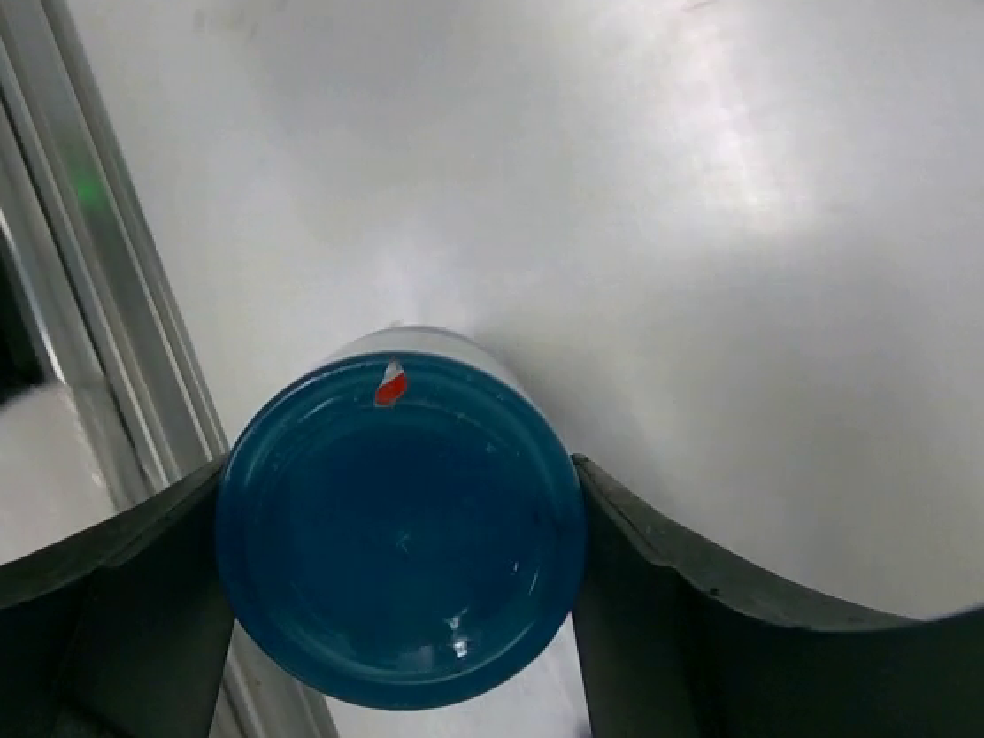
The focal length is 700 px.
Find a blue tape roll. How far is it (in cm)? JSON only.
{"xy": [400, 544], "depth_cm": 11.9}
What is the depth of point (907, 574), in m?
0.17
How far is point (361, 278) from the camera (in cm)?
22.8
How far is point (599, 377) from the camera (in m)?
0.20
